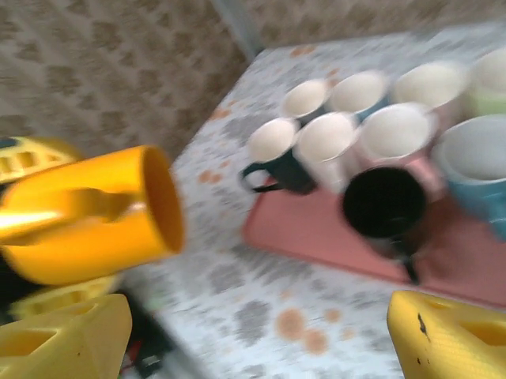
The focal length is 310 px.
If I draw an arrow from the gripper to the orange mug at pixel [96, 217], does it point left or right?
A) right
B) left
B

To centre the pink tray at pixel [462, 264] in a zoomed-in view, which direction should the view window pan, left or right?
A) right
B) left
A

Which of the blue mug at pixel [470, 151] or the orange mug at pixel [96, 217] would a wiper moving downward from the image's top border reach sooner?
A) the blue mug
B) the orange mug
A

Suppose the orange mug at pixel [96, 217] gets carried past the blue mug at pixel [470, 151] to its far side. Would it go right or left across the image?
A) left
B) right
B

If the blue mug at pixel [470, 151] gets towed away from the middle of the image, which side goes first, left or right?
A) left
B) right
B

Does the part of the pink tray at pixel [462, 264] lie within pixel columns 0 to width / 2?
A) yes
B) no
B

